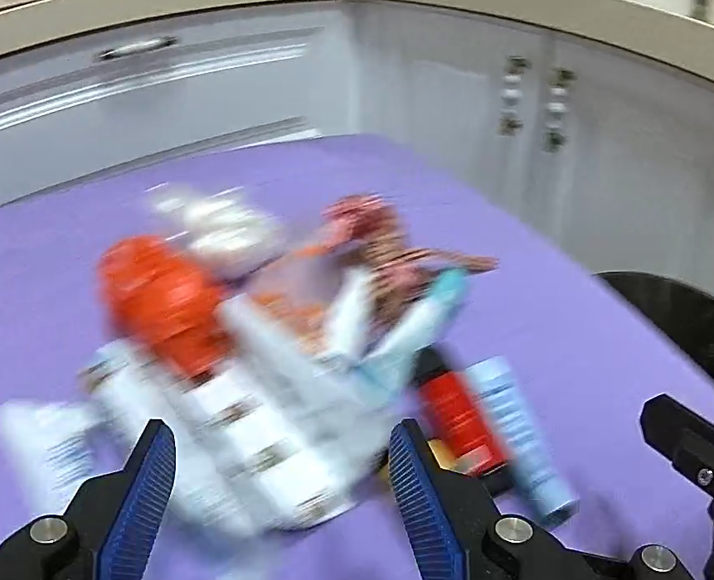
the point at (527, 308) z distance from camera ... 279 millimetres
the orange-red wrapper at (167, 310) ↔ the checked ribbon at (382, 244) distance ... 121 millimetres
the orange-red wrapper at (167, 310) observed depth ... 212 millimetres
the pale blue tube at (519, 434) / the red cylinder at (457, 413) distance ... 29 millimetres
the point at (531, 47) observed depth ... 624 millimetres
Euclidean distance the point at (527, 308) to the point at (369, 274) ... 94 millimetres
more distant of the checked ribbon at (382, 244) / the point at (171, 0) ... The point at (171, 0)
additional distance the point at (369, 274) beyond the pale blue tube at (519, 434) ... 67 millimetres
